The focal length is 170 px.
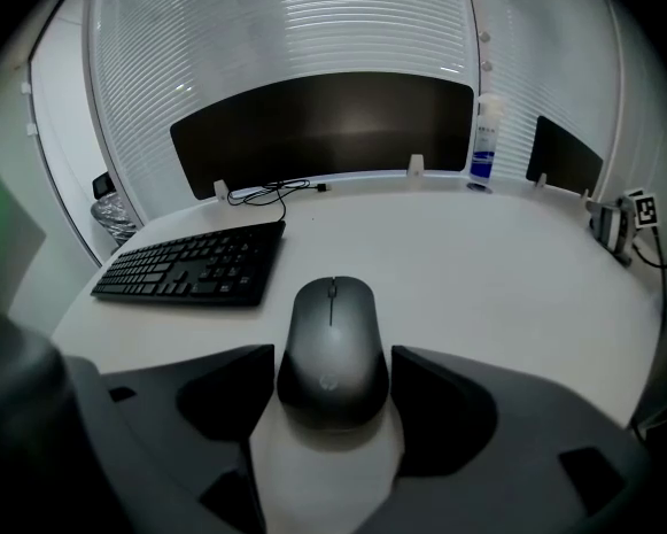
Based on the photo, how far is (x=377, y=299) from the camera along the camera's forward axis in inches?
5.93

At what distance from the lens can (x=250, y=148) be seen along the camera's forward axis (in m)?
0.36

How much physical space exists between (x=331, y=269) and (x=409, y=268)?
0.08 metres

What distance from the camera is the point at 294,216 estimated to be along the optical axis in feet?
0.95

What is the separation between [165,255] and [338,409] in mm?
302

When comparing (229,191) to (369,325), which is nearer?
(369,325)

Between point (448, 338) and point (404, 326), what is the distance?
3.6 cm

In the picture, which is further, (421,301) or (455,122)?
(455,122)

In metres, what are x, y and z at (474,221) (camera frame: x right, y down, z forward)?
(0.228, -0.073, 0.234)

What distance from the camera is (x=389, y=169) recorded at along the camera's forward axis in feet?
1.37

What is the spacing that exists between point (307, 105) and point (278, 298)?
0.42 m

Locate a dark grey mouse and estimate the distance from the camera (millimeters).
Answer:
(332, 339), 91 millimeters

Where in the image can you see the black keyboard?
[189, 265]

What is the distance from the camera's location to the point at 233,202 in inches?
15.74

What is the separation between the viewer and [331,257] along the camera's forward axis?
197 millimetres

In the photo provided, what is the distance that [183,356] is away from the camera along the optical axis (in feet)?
0.37

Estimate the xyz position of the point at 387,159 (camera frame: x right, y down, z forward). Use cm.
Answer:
(14.2, -27.7, 39.6)

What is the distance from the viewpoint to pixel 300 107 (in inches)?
12.00

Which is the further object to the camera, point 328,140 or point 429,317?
point 328,140
